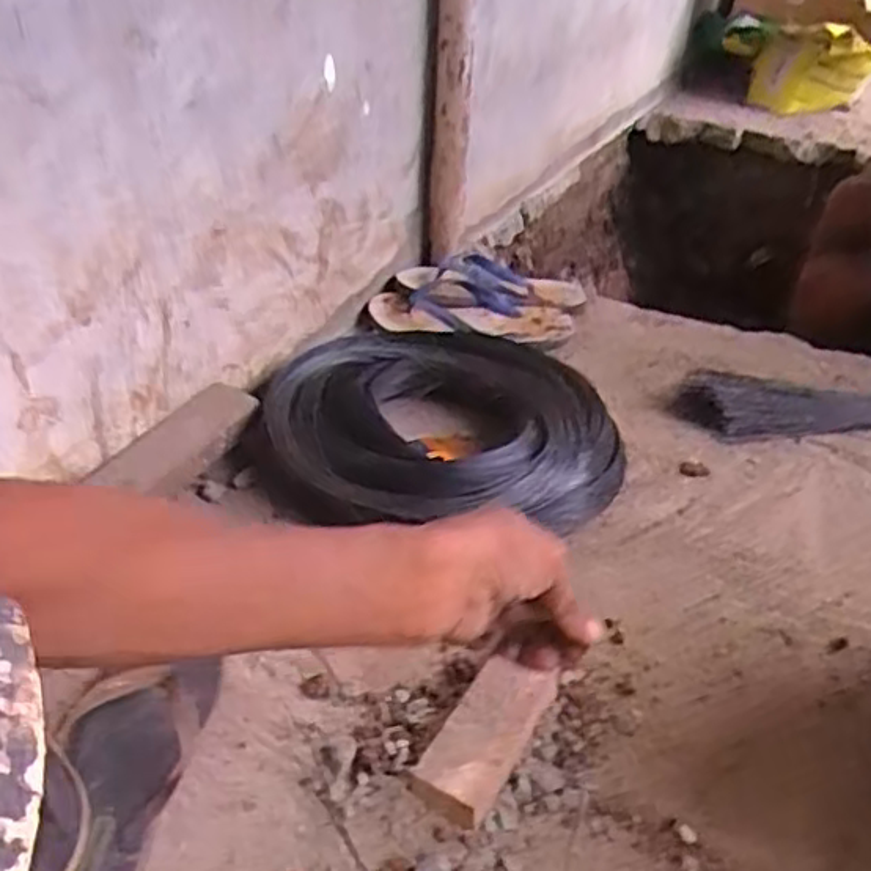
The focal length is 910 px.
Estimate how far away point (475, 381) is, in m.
0.918
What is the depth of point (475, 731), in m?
0.656
